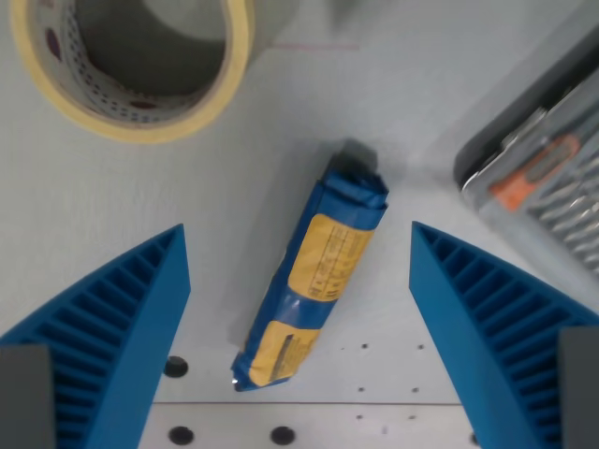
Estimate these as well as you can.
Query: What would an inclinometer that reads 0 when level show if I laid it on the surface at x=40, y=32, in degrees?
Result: 84
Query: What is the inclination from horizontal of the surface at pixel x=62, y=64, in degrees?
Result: 89
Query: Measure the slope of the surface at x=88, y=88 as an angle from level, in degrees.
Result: 89
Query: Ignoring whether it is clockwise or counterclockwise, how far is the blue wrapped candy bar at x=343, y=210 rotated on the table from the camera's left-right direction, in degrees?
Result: 67
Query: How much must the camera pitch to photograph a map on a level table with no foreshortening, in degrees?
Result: 27
